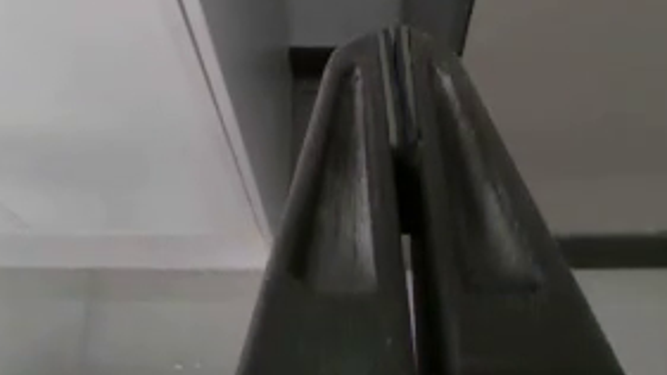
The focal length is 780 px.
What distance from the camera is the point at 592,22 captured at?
0.606 meters

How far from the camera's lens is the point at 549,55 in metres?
0.650

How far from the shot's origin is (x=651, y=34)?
624 mm

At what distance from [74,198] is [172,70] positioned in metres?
0.359

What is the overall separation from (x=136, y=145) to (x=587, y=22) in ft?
1.446

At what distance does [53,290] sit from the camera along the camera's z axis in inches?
44.95

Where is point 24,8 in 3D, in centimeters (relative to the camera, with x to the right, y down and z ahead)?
(-22.2, -13.0, 55.6)

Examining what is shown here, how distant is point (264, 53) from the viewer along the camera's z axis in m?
0.888

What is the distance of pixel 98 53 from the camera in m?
0.612

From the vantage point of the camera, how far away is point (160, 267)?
116.2 cm

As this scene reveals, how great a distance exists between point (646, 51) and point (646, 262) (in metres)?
0.582

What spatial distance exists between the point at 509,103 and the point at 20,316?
0.772 metres

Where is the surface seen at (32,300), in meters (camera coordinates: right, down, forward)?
(-0.425, 0.157, 1.138)

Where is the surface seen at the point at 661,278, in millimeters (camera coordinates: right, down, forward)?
(475, 130, 1150)

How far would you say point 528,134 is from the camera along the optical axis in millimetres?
777

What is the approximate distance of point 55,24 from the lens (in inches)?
22.66
